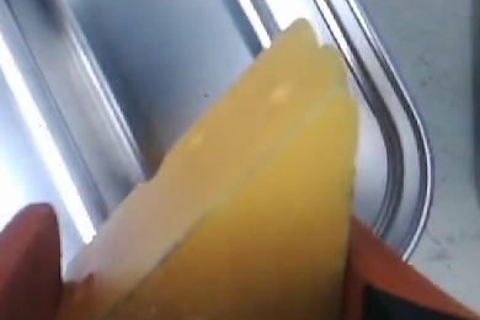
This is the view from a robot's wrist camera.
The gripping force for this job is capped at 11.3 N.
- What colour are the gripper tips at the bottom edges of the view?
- They are a reddish-orange colour.
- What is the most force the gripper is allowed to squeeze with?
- The gripper may squeeze with at most 11.3 N.
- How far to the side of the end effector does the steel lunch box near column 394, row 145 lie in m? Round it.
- Right by 0.06 metres.
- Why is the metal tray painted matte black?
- It isn't; it's shiny silver.
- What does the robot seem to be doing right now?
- Handling a wedge-shaped object over a tray.
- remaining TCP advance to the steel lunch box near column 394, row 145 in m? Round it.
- Approximately 0.05 metres.
